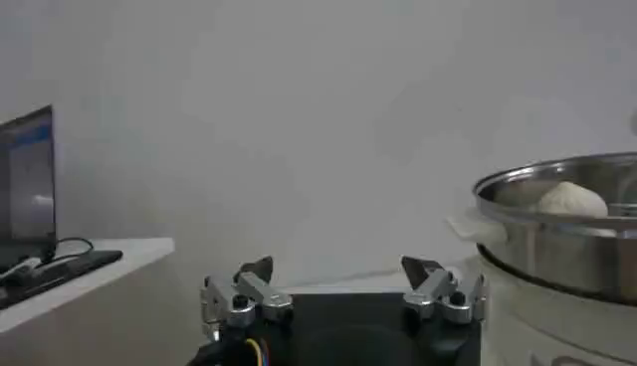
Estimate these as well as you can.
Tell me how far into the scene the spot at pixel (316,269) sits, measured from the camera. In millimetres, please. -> 778
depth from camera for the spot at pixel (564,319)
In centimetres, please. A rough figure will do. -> 30
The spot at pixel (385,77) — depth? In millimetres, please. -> 680
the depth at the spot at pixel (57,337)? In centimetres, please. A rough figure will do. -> 92
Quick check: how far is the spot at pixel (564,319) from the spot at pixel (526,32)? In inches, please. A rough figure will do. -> 22
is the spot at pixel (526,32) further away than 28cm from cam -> yes
